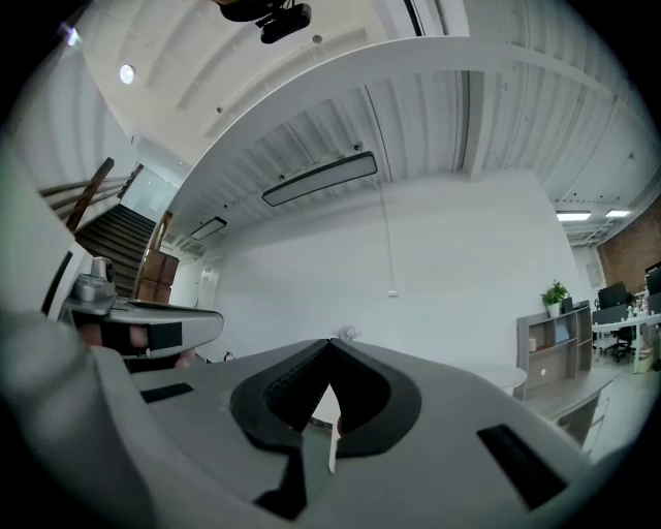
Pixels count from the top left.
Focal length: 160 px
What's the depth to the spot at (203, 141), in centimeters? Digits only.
145.6

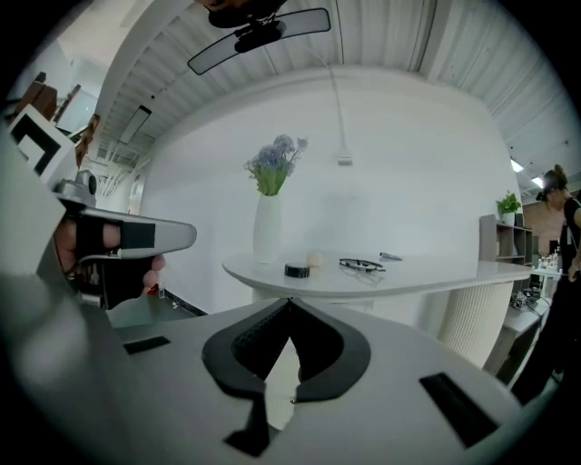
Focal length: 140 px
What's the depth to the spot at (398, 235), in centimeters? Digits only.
66.5

